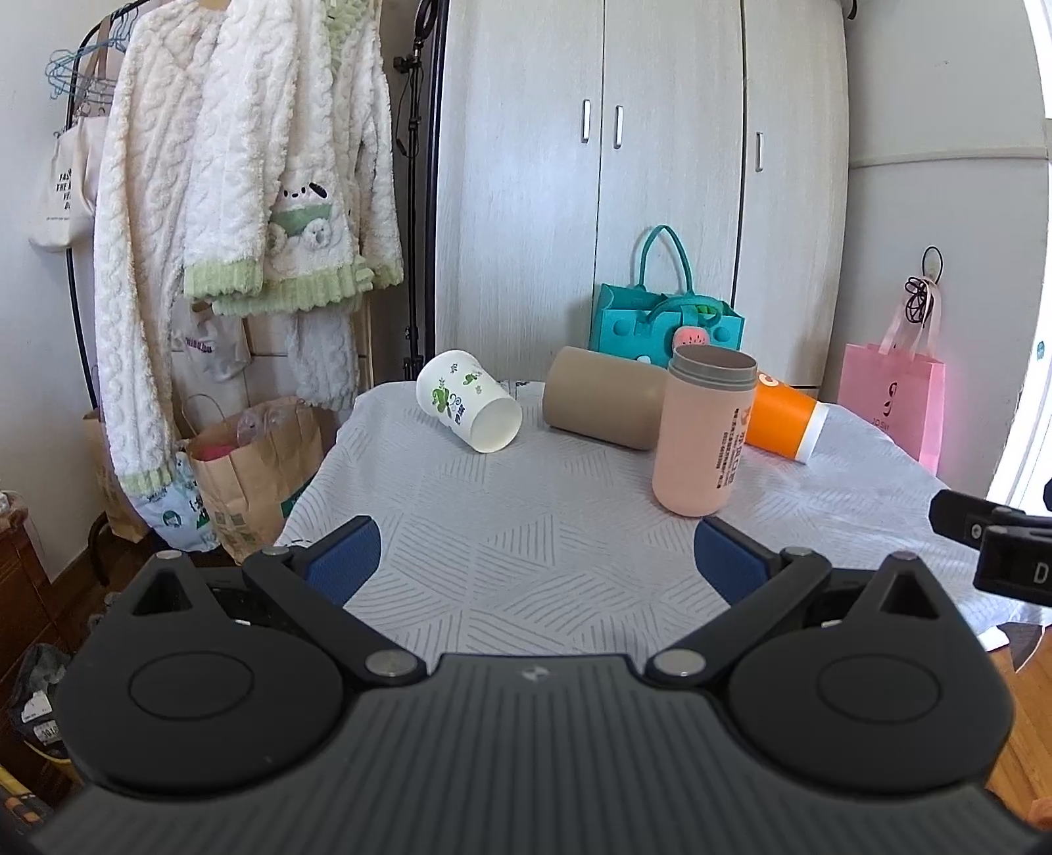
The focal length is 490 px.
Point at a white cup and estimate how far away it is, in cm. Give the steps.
Position in the image: (458, 393)
Edges: (425, 366), (516, 435)
Size in pixels = √((516 − 425)² + (435 − 366)²) = 114 px
True size ≈ 10.1 cm
Depth = focal length × true size ÷ size in pixels = 490 × 10.1 ÷ 114 = 43.4 cm
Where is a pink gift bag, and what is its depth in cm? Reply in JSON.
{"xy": [893, 384], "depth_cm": 85.9}
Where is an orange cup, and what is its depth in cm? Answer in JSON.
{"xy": [787, 423], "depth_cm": 40.8}
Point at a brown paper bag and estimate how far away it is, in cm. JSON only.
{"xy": [250, 491], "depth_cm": 89.1}
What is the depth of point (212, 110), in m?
0.47
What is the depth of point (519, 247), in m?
1.01
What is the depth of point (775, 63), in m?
0.89
